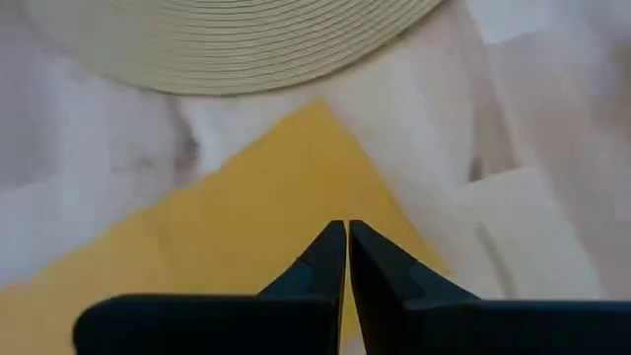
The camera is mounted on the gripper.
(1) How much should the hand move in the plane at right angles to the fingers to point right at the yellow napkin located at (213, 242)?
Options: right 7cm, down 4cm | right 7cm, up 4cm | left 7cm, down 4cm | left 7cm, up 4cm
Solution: left 7cm, down 4cm
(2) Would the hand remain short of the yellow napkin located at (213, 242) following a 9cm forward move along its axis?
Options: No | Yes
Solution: No
